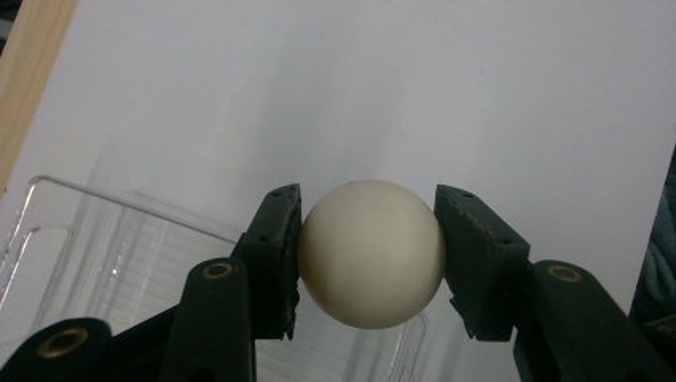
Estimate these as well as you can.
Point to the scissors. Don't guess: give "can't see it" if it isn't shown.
can't see it
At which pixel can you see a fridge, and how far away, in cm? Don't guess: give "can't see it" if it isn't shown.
can't see it
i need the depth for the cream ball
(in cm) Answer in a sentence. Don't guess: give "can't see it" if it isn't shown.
The depth of the cream ball is 7.4 cm.
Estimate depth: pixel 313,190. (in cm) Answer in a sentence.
The depth of pixel 313,190 is 27.1 cm.
